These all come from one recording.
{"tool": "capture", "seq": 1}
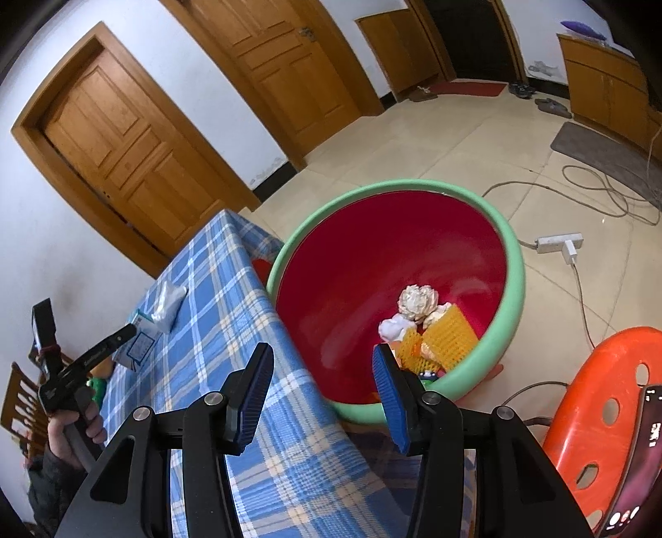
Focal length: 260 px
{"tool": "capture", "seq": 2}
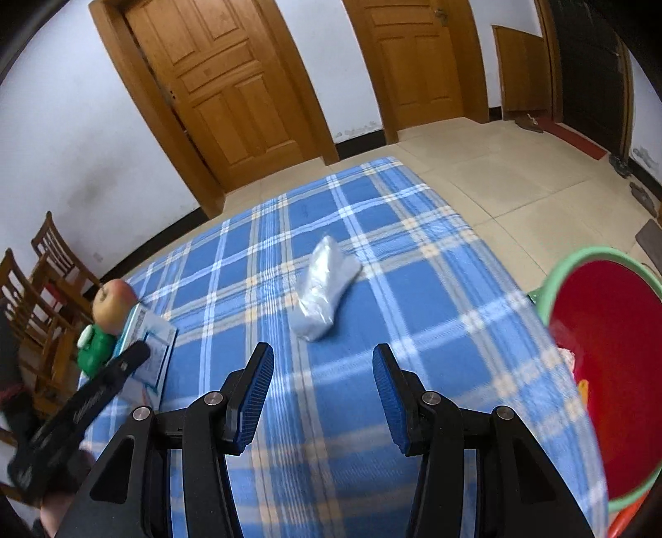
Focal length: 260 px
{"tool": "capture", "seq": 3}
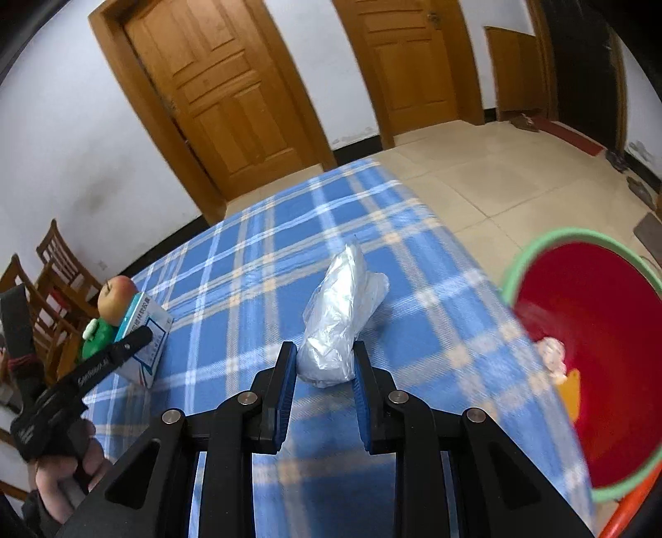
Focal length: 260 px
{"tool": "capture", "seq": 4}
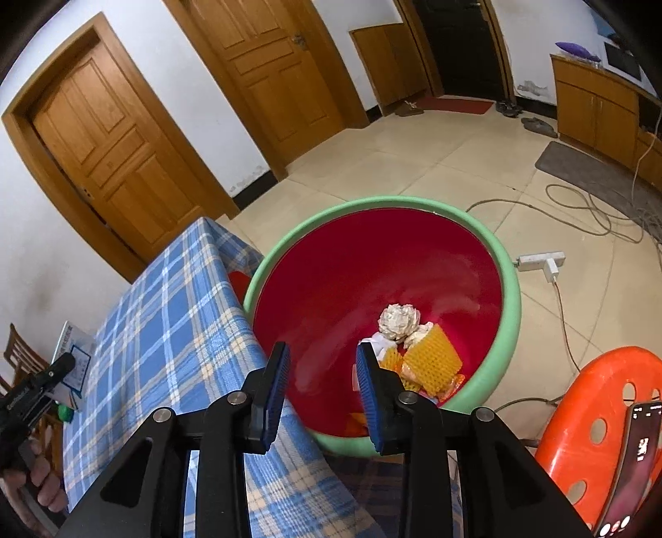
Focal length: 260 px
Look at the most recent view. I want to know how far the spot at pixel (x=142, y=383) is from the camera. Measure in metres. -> About 0.215 meters.
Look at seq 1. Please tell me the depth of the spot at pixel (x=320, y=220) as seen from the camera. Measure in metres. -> Roughly 0.296 meters from the viewpoint.
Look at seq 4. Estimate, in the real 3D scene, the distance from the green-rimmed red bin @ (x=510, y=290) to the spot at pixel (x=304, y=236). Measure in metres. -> Around 0.214 meters, point to point.
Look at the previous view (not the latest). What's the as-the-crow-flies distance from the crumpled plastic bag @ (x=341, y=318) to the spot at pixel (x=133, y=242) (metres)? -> Roughly 2.112 meters.
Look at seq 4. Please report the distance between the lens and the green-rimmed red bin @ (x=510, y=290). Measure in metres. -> 0.133 meters from the camera.
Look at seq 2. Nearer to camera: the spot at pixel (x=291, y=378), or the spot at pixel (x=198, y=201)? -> the spot at pixel (x=291, y=378)
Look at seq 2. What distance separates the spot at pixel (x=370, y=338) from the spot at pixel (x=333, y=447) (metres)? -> Looks like 0.072 meters.
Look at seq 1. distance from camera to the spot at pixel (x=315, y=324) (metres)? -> Approximately 0.325 meters.
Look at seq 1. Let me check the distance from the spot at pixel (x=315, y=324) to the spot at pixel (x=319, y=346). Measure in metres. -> Best guess: 0.031 meters.
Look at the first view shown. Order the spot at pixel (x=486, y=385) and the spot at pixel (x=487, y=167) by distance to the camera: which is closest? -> The nearer one is the spot at pixel (x=486, y=385).
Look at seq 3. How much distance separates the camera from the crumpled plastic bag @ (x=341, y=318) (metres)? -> 0.114 meters or so.
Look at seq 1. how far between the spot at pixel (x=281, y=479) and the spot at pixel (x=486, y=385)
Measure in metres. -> I get 0.599 meters.
